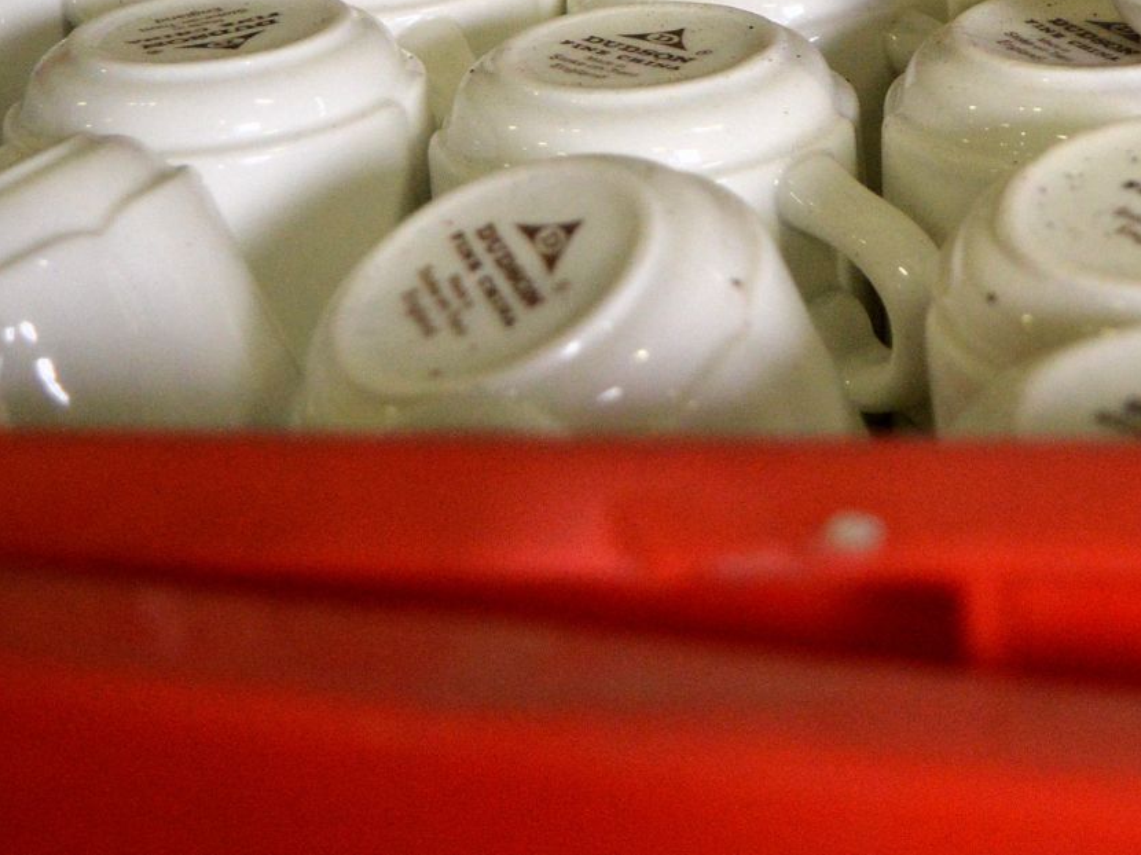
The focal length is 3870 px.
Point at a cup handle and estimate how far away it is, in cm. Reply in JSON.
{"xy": [883, 270], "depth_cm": 62.3}
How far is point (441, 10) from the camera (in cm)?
71.4
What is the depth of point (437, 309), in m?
0.581
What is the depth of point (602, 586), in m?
0.481
